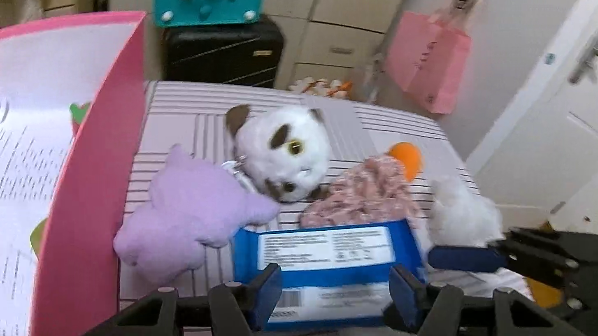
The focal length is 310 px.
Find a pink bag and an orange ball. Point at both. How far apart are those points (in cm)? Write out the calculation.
Pink bag: pixel (428, 59), depth ≈ 84.0 cm
Orange ball: pixel (407, 157), depth ≈ 30.7 cm
Difference in the image plane ≈ 43.9 cm
Depth difference = 84.0 - 30.7 = 53.3 cm
Distance = √(difference in the image plane² + depth difference²) = √(43.9² + 53.3²) = 69.1 cm
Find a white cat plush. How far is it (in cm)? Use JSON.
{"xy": [284, 150], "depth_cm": 20.8}
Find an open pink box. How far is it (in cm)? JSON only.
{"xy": [90, 192], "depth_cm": 12.2}
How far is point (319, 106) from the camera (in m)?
0.365
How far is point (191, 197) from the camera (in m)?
0.189
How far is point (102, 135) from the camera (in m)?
0.135
